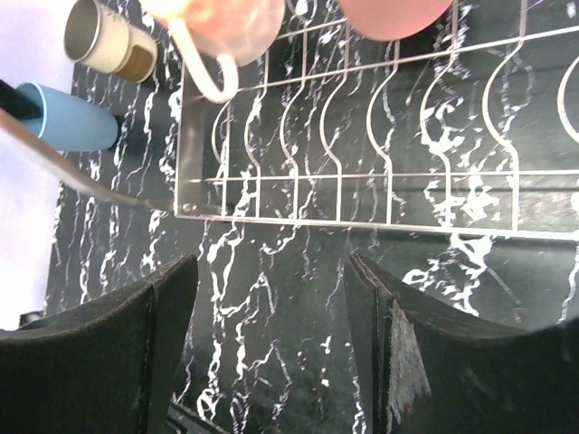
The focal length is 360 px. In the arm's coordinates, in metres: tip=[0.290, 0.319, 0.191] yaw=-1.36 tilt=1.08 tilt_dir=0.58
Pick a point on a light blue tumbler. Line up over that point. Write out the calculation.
Light blue tumbler: at (73, 124)
Going straight down, the gripper lands at: (394, 255)
Error right in the picture ~ -0.363 m
Error up in the picture ~ 0.159 m
Picture right, in the arm's axes = (cos(yaw), sin(yaw)) = (cos(-1.36), sin(-1.36)) = (0.209, -0.978)
Picture up, in the arm's axes = (-sin(yaw), cos(yaw)) = (0.978, 0.209)
Move = error right * picture right + error up * picture up = -0.363 * (0.209, -0.978) + 0.159 * (0.978, 0.209) = (0.080, 0.388) m
Goal = tip + move = (0.290, 0.319) + (0.080, 0.388) = (0.370, 0.707) m
Distance to move = sqrt(0.080**2 + 0.388**2) = 0.396 m
Lined up before moving (within 0.02 m)? 0.396 >= 0.02, so no
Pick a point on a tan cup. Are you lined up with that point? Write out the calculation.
Tan cup: at (101, 41)
Going straight down, the gripper lands at: (394, 255)
Error right in the picture ~ -0.294 m
Error up in the picture ~ 0.240 m
Picture right, in the arm's axes = (cos(yaw), sin(yaw)) = (cos(-1.36), sin(-1.36)) = (0.209, -0.978)
Picture up, in the arm's axes = (-sin(yaw), cos(yaw)) = (0.978, 0.209)
Move = error right * picture right + error up * picture up = -0.294 * (0.209, -0.978) + 0.240 * (0.978, 0.209) = (0.173, 0.338) m
Goal = tip + move = (0.290, 0.319) + (0.173, 0.338) = (0.463, 0.657) m
Distance to move = sqrt(0.173**2 + 0.338**2) = 0.380 m
Lined up (within 0.02 m)? 0.380 >= 0.02, so no
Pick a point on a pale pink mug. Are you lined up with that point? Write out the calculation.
Pale pink mug: at (381, 20)
Going straight down, the gripper lands at: (394, 255)
Error right in the picture ~ 0.017 m (as if seen from straight overhead; perspective puts the point's pixel left of the landing spot)
Error up in the picture ~ 0.158 m
Picture right, in the arm's axes = (cos(yaw), sin(yaw)) = (cos(-1.36), sin(-1.36)) = (0.209, -0.978)
Picture up, in the arm's axes = (-sin(yaw), cos(yaw)) = (0.978, 0.209)
Move = error right * picture right + error up * picture up = 0.017 * (0.209, -0.978) + 0.158 * (0.978, 0.209) = (0.158, 0.016) m
Goal = tip + move = (0.290, 0.319) + (0.158, 0.016) = (0.448, 0.335) m
Distance to move = sqrt(0.158**2 + 0.016**2) = 0.159 m
Lined up (within 0.02 m)? 0.159 >= 0.02, so no
